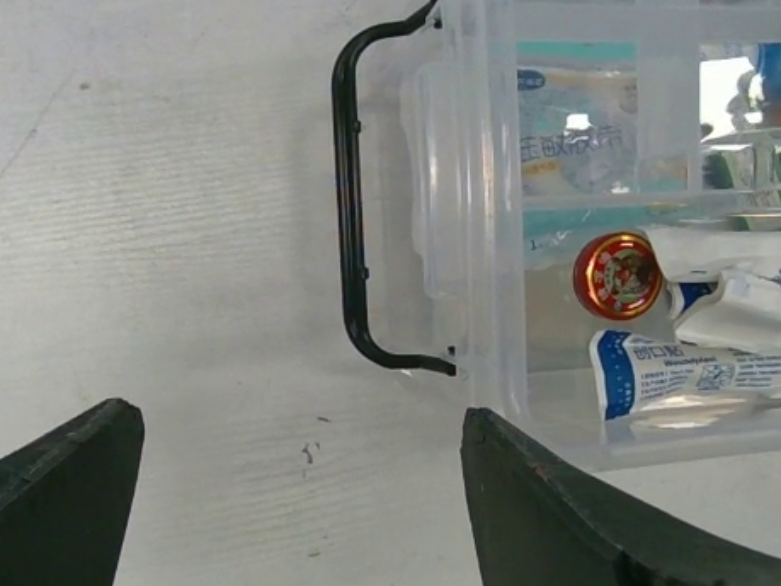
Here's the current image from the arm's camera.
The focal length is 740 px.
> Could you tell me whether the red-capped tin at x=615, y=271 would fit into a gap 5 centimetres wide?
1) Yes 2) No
1) Yes
